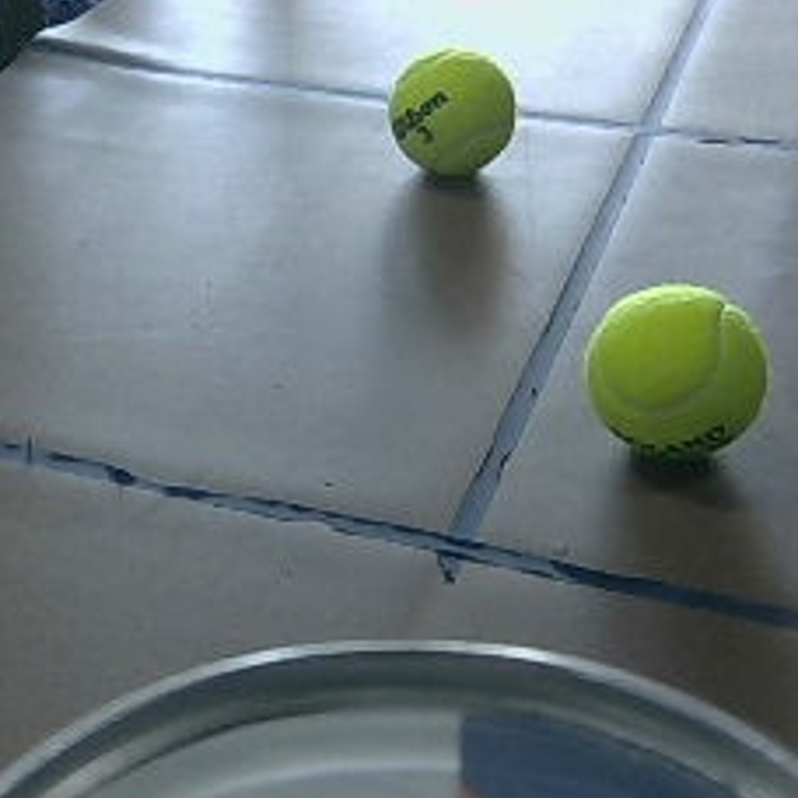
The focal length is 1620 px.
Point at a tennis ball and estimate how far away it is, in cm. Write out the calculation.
Pixel: (677, 355)
Edge pixels: (586, 371), (768, 371)
Size in the image = 768 - 586 = 182 px
Physical size ≈ 6.8 cm
Depth = focal length × physical size / size in the image = 1620 × 6.8 / 182 = 60.5 cm
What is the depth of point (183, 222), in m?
0.838
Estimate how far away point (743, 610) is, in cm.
56.0
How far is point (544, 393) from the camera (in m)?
0.685
